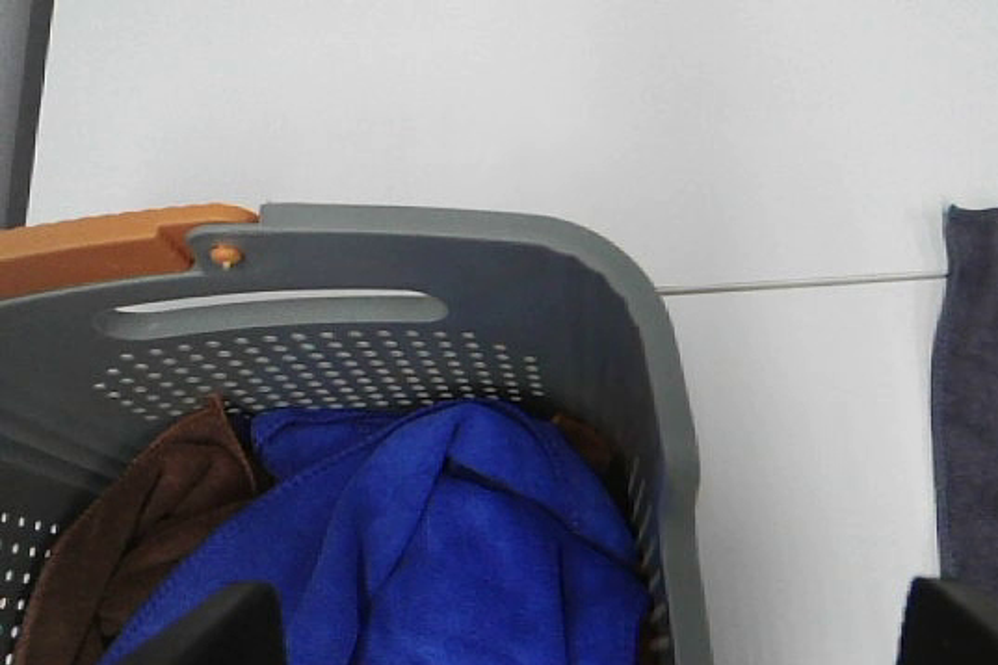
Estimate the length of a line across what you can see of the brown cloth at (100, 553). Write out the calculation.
Physical span ≈ 4.4 cm
Opposite edges: (71, 525), (148, 598)
Span in the image = sqrt((148 - 71)^2 + (598 - 525)^2) = 106 px
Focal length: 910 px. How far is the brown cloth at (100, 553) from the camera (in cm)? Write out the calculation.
Distance from the camera = focal length * physical span / span in the image = 910 * 4.4 / 106 = 37.8 cm
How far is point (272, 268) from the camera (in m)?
0.298
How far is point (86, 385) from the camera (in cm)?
35.0
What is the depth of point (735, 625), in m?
0.423
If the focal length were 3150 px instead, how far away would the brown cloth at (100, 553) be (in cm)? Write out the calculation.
Distance from the camera = focal length * physical span / span in the image = 3150 * 4.4 / 106 = 130.8 cm
